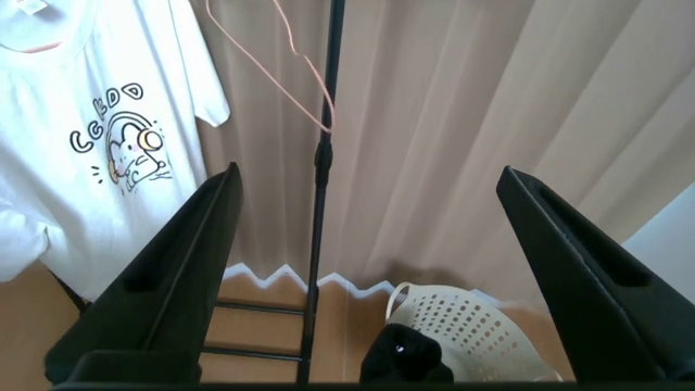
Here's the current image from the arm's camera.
Query: Which of these is closer to the viewer: the spot at (30, 133) or the spot at (193, 137)?
Result: the spot at (30, 133)
Query: What's the z-distance of the spot at (164, 212) from the camera?
Result: 88.5 centimeters
Query: Find the real distance, not the image one, between the spot at (30, 133) and the spot at (193, 137).
Result: 29.2 centimeters
Query: The spot at (581, 48) and the spot at (522, 319): which of them is farther from the lens?
Result: the spot at (522, 319)
Query: Which of the spot at (160, 143) and the spot at (377, 255) is at the front, depth-wise?
Result: the spot at (160, 143)
Query: Could you tell me how far apart the spot at (581, 48) and the spot at (160, 143) really are?
Result: 88.1 centimeters
